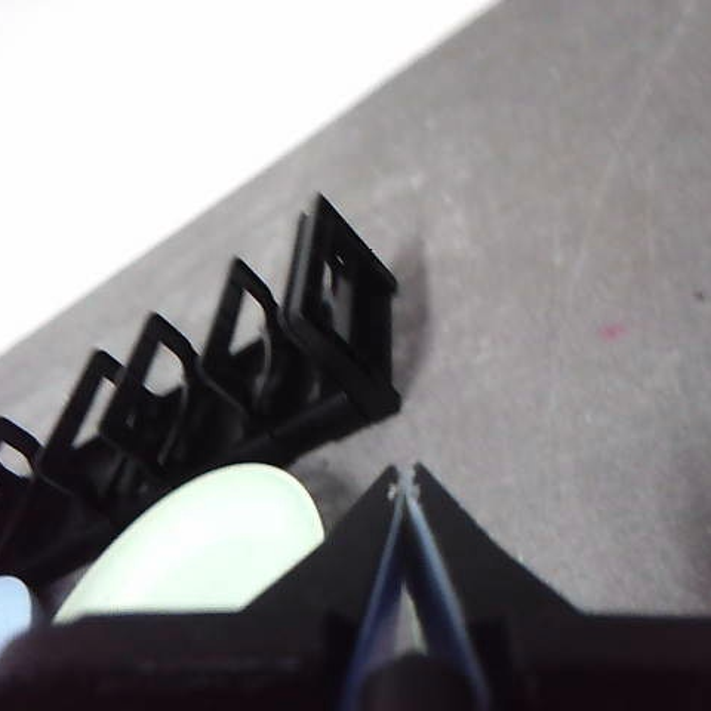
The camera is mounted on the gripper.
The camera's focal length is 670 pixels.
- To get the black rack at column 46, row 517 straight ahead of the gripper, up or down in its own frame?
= down
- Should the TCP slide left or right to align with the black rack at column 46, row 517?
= left
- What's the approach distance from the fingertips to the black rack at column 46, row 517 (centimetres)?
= 28.9
